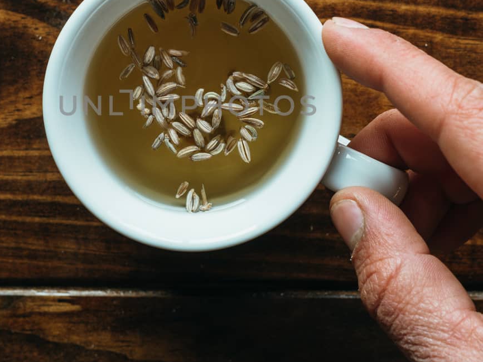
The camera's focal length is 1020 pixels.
The distance between the lens and the white ceramic cup is 0.302 meters.
